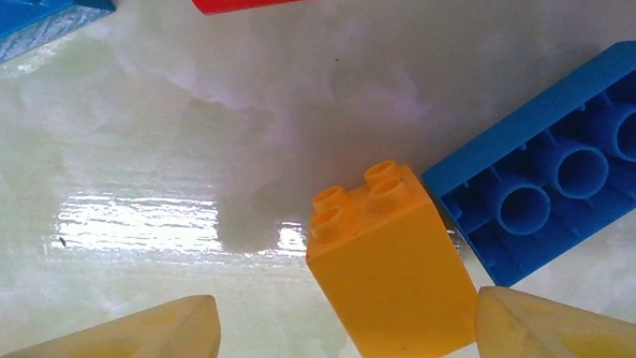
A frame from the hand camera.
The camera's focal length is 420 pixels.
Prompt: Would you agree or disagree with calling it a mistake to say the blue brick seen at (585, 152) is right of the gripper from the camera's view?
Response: disagree

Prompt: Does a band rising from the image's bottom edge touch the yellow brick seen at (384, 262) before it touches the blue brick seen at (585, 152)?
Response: yes

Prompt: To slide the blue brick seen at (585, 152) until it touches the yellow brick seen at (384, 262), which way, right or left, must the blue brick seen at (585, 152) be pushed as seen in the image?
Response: left

